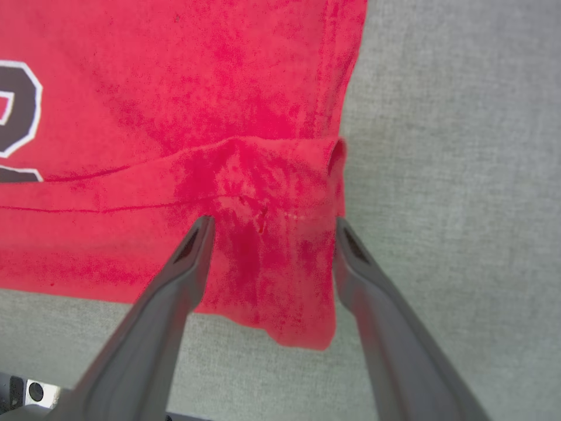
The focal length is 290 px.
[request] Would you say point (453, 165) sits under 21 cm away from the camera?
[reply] yes
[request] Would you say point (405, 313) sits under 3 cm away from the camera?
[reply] no
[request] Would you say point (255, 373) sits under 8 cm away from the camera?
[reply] no
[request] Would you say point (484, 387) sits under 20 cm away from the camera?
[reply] yes
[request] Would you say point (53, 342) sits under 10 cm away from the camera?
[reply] no
